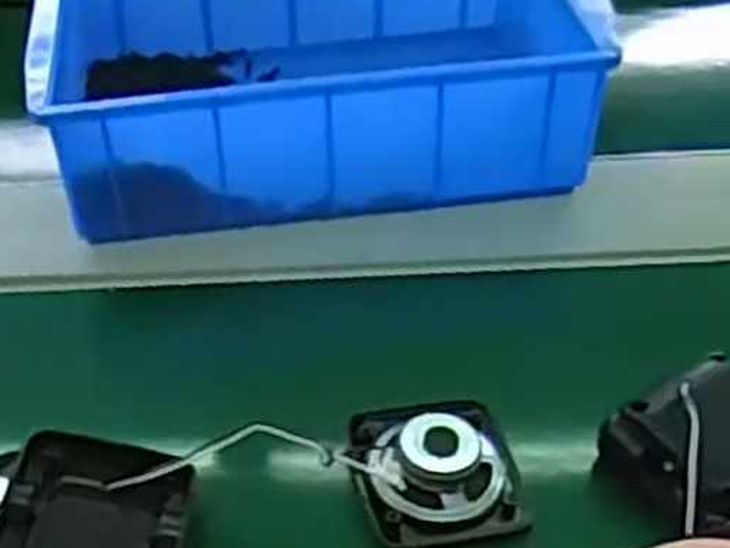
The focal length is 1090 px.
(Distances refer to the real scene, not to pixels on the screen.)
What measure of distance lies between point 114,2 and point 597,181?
0.34 metres

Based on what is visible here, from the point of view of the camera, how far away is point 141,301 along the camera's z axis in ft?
2.24

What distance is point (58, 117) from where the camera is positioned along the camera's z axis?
0.52 m

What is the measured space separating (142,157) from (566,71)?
0.703ft

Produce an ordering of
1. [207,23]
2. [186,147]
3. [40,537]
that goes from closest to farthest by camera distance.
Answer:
[40,537] → [186,147] → [207,23]

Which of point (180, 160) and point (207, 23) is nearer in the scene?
point (180, 160)

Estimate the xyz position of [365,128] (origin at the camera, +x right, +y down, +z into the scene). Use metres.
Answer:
(-0.001, -0.073, 0.554)

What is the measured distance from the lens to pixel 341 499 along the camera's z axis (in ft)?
1.43

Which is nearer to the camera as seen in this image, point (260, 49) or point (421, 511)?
point (421, 511)

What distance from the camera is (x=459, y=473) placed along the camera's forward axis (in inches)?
17.54

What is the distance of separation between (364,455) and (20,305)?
27.1 cm

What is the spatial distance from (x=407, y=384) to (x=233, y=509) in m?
0.33

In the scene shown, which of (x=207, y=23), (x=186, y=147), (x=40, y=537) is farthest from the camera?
(x=207, y=23)

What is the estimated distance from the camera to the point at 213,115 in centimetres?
53.6

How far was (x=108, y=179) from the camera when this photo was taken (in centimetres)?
54.6

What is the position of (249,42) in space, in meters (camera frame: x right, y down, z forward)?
(-0.077, -0.152, 0.721)

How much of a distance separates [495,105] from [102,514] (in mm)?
279

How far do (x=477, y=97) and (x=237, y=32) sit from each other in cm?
22.4

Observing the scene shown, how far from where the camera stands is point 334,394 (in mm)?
741

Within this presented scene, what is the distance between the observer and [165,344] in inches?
27.42

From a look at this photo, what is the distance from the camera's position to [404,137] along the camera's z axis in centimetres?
56.2

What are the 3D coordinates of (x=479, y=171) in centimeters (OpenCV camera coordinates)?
(5.9, -5.3, 58.5)

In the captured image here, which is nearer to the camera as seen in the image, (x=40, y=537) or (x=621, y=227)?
(x=40, y=537)
